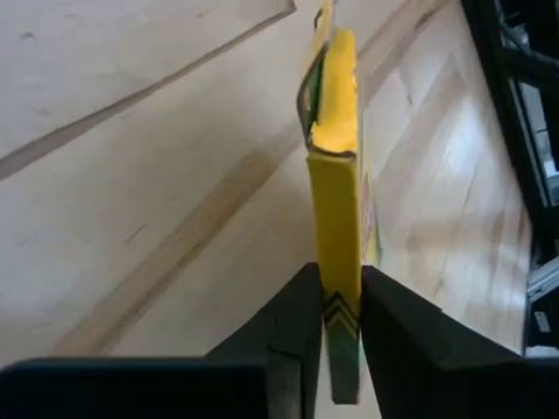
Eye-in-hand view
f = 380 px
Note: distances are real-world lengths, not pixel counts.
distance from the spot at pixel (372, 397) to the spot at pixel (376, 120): 135 millimeters
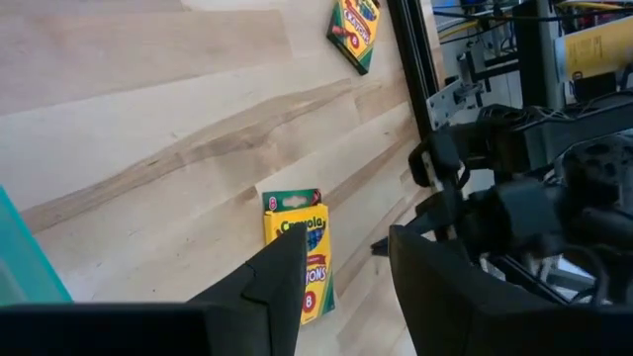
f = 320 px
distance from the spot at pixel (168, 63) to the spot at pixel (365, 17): 260 millimeters
